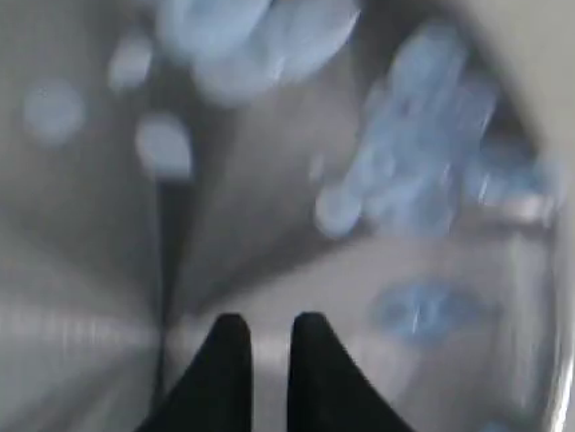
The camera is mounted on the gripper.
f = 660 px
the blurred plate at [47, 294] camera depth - 16 centimeters
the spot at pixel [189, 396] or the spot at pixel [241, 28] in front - the spot at pixel [189, 396]
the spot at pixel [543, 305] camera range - 17 centimeters
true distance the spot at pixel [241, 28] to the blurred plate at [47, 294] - 8 centimeters
